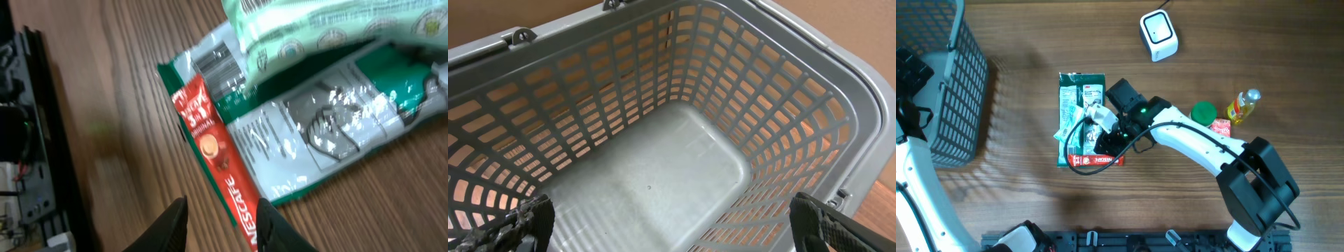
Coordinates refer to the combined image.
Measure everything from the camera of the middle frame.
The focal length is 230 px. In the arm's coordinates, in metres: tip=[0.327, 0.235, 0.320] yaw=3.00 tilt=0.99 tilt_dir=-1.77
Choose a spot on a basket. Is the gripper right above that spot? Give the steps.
Basket: at (843, 105)
Spot straight below the gripper: (651, 246)
Gap right in the image ≈ 0.192 m
Gap up in the image ≈ 0.125 m
Image right, in the arm's axes = (cos(yaw), sin(yaw)) = (cos(3.00), sin(3.00)) = (-0.990, 0.141)
Image up, in the arm's axes = (-sin(yaw), cos(yaw)) = (-0.141, -0.990)
Move = gap right × image right + gap up × image up = 0.192 × (-0.990, 0.141) + 0.125 × (-0.141, -0.990) = (-0.208, -0.097) m
New position = tip + move = (0.327, 0.235) + (-0.208, -0.097) = (0.119, 0.138) m
Length of the move = √((-0.208)² + (-0.097)²) = 0.230 m
Lined up (within 0.02 m)? 0.230 ≥ 0.02, so no
